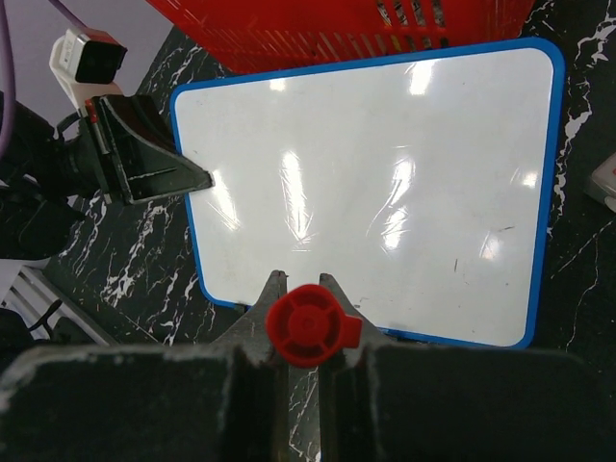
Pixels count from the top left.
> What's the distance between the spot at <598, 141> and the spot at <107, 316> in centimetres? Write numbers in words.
Sixty-one centimetres.
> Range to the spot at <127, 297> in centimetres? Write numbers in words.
Fifty-two centimetres.
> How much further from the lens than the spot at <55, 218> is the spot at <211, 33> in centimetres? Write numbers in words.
Eight centimetres.
